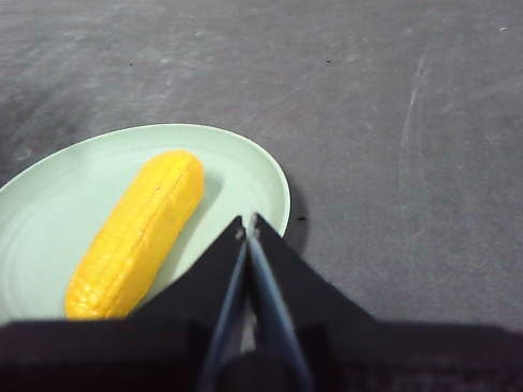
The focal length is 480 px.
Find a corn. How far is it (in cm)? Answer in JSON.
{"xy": [139, 233], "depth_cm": 26.2}
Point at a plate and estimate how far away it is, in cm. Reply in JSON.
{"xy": [28, 233], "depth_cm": 31.5}
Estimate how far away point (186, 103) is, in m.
0.465
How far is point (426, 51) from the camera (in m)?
0.501
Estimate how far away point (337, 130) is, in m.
0.394
